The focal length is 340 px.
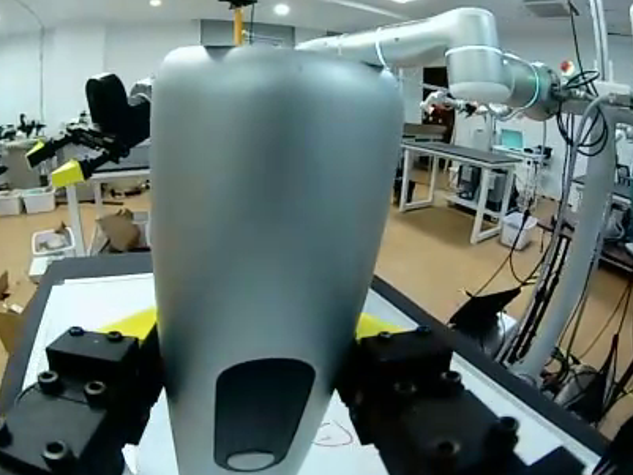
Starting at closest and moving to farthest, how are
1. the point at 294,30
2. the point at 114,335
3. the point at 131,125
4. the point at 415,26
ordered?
the point at 114,335, the point at 131,125, the point at 415,26, the point at 294,30

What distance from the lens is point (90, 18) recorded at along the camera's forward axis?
3136 millimetres

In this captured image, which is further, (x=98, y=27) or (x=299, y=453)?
(x=98, y=27)

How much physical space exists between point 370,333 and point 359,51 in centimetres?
71.2

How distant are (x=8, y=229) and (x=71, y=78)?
2.68m

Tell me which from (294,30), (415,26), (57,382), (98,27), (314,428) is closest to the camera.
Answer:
(57,382)

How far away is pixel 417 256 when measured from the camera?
8.508 ft

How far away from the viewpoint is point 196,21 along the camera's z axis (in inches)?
162.37

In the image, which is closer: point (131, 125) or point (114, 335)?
point (114, 335)

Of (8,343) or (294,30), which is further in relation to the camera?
(294,30)

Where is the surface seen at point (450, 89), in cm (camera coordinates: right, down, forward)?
(27.4, -27.3, 56.9)

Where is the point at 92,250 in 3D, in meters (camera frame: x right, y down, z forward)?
(-1.451, 0.129, 1.840)

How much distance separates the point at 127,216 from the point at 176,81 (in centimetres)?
254.4

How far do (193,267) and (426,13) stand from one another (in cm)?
548.4

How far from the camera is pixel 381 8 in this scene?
4.04m

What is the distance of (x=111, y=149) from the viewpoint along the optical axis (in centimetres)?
34.8

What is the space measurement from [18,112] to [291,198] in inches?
230.16

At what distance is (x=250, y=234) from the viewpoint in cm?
6.1

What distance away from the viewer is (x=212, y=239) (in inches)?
2.43

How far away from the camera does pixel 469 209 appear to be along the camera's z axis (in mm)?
3876

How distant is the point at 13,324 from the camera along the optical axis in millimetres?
1002

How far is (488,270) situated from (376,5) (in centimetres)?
387.8

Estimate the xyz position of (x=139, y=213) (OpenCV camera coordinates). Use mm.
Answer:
(-1447, -168, 2474)
